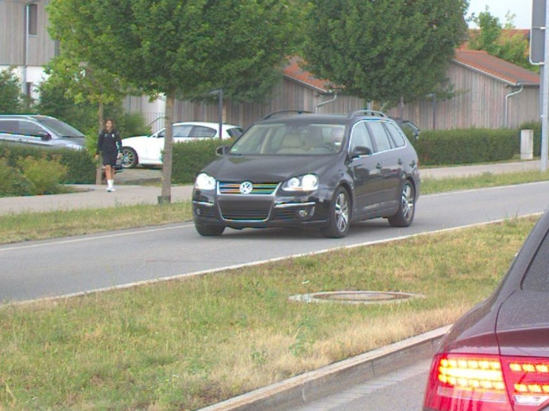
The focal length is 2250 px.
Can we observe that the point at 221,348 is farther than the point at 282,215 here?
No

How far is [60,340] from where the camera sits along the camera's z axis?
1340 centimetres

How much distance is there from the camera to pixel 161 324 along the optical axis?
47.9ft

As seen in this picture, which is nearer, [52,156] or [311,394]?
[311,394]

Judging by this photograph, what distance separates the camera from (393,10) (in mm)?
50219

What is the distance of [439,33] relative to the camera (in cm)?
5064

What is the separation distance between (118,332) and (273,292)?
369cm

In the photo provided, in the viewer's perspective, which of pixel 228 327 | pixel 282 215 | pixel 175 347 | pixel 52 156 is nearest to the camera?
pixel 175 347

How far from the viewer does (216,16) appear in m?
39.0

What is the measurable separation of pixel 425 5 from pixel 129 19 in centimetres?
1278

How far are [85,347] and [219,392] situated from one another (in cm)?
225

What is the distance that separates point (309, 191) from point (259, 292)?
7904 millimetres

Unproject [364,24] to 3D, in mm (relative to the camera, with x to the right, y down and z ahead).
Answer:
(2023, -4073, 50759)

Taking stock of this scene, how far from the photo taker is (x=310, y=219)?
25337 mm

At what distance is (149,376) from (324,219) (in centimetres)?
1359

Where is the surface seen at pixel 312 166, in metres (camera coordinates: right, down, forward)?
(0.43, -0.44, 25.63)

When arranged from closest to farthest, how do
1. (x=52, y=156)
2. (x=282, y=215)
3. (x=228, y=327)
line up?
(x=228, y=327)
(x=282, y=215)
(x=52, y=156)

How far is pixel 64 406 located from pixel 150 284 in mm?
9145

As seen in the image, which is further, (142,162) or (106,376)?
(142,162)

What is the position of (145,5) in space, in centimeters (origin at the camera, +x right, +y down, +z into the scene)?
(-226, -348, 3937)

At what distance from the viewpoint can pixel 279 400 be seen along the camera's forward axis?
10.9 metres

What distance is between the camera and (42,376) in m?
11.8

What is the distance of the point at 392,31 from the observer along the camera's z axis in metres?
50.2
